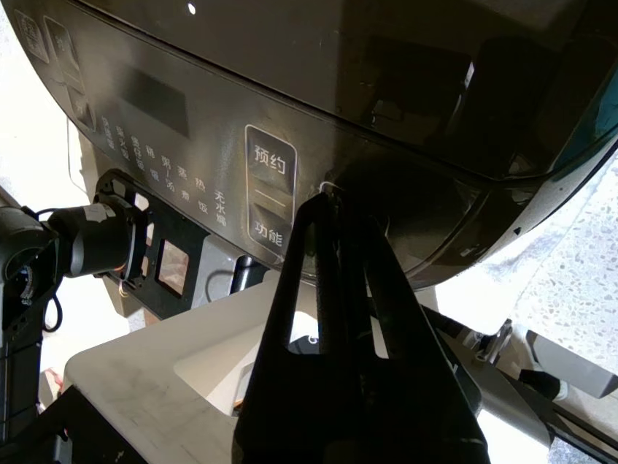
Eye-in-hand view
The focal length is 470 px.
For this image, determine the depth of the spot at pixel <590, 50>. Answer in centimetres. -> 7.4 centimetres.
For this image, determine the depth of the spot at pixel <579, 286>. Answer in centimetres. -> 29.9 centimetres.
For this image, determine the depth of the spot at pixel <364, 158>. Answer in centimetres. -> 11.0 centimetres.
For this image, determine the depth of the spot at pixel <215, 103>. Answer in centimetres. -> 13.9 centimetres.
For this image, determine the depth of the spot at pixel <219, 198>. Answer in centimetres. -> 16.6 centimetres.
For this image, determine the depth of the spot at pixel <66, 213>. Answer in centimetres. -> 52.0 centimetres.
